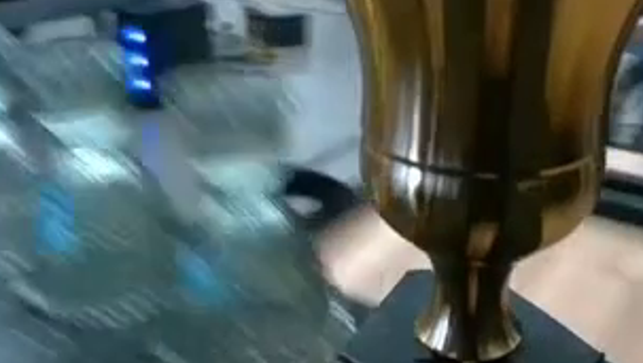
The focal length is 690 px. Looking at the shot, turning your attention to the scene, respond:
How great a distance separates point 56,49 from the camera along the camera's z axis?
0.875ft

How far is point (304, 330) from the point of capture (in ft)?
0.83

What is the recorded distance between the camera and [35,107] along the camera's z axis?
0.26m

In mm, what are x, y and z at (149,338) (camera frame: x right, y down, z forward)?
(-61, 56, 251)

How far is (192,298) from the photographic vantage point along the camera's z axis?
0.887 ft

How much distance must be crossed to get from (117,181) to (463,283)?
21.4cm

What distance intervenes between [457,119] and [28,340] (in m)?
0.22

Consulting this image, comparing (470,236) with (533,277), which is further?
(533,277)

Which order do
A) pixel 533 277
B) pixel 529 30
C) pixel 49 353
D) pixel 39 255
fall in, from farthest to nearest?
1. pixel 533 277
2. pixel 39 255
3. pixel 49 353
4. pixel 529 30

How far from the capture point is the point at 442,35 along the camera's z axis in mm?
66

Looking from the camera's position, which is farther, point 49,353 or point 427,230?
point 49,353

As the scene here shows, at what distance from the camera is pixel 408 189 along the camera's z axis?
74mm

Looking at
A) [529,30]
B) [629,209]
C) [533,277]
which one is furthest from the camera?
[629,209]

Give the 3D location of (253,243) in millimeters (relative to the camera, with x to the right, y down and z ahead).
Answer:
(-22, 20, 230)

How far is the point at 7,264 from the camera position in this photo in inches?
11.68

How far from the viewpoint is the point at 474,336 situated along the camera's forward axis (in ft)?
0.26

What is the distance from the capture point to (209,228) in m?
0.23

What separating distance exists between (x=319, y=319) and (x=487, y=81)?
203mm

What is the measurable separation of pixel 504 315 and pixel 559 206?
0.58 inches

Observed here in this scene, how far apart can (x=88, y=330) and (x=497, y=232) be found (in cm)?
21.6

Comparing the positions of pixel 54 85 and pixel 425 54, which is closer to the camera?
pixel 425 54

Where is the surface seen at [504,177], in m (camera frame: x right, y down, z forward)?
(0.019, 0.000, 0.070)

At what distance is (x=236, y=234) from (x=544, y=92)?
0.17 metres
